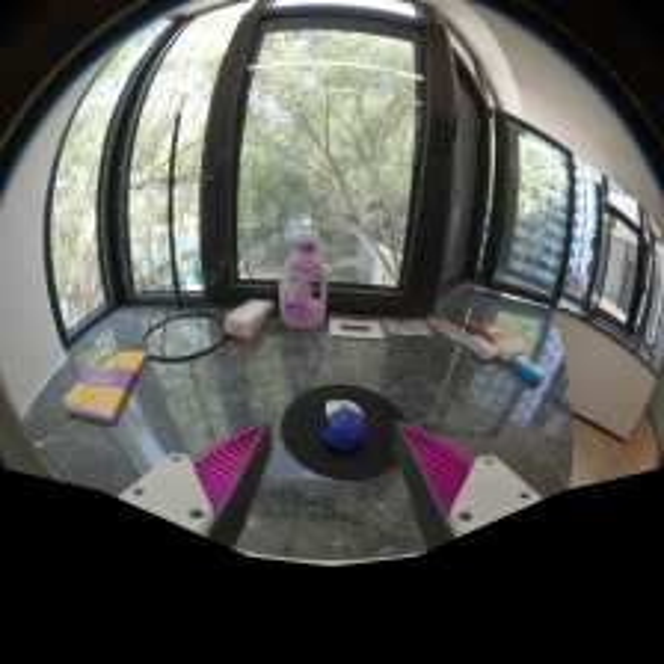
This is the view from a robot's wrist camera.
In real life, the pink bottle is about 26 cm long.
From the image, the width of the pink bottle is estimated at 11 cm.
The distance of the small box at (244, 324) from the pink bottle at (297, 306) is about 15 cm.
